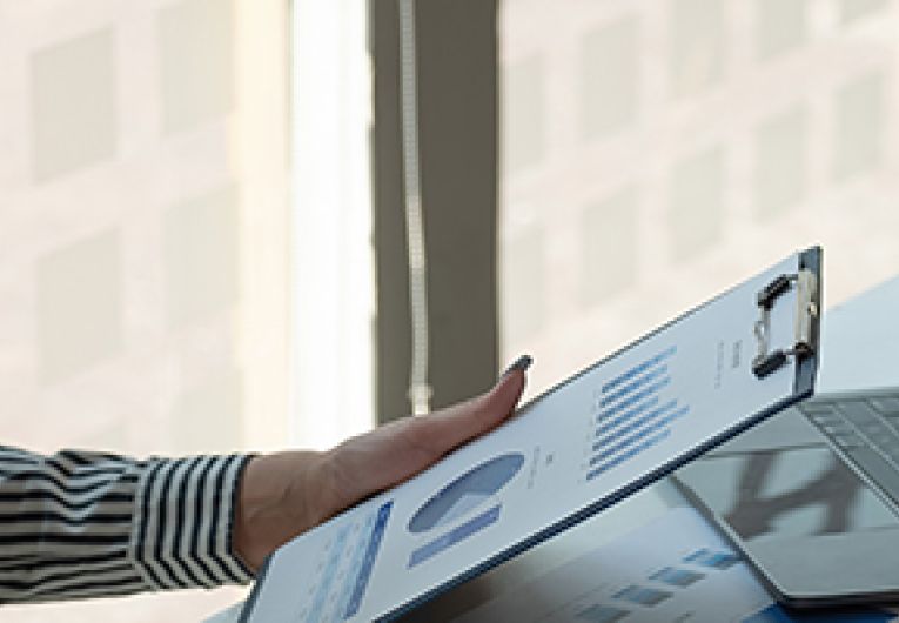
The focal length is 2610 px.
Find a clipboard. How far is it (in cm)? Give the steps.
Position in the image: (559, 454)
Edges: (240, 618), (818, 308)
Size in the image = sqrt((818 - 240)**2 + (618 - 308)**2) = 656 px
True size ~ 30.9 cm
Distance = focal length * true size / size in the image = 2610 * 30.9 / 656 = 122.9 cm
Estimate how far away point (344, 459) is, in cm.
150.9
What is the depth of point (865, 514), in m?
1.352
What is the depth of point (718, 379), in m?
1.189
